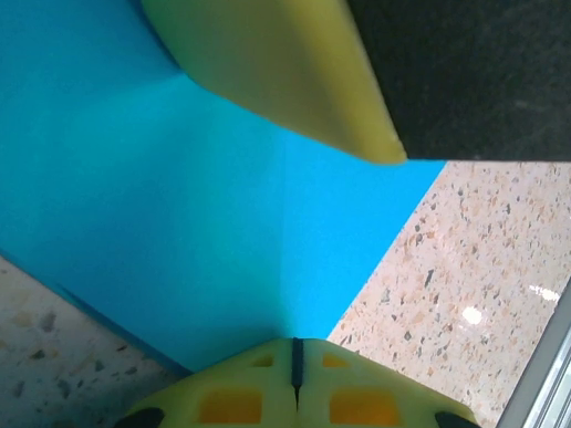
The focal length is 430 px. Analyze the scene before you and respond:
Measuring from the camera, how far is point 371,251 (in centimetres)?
10.7

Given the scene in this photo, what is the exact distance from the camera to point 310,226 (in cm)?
9.4

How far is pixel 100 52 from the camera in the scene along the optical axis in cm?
6.2

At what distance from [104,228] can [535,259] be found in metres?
0.169

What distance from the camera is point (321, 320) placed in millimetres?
101

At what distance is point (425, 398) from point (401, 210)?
0.181ft

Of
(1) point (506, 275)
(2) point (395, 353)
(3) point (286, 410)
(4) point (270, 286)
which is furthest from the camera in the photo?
(1) point (506, 275)

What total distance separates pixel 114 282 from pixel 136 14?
4.2 cm

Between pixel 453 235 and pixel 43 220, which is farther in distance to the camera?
pixel 453 235

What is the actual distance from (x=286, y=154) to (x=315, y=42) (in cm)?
4.6

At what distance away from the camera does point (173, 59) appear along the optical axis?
6.9cm

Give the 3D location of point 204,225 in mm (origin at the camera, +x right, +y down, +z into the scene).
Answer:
(-15, 2, 78)

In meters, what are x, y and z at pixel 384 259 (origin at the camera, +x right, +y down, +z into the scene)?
(0.026, 0.012, 0.112)

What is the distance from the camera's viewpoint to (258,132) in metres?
0.081

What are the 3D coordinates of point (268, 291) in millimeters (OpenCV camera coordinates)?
(-3, 16, 89)

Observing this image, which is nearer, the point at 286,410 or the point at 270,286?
the point at 286,410

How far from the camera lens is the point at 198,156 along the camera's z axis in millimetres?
75

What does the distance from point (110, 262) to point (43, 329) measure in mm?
13

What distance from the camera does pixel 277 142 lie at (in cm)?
8.5

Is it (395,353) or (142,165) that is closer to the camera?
(142,165)

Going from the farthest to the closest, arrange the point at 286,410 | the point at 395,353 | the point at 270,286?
the point at 395,353, the point at 270,286, the point at 286,410

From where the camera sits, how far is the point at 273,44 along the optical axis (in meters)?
0.045

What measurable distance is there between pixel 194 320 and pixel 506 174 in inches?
4.66
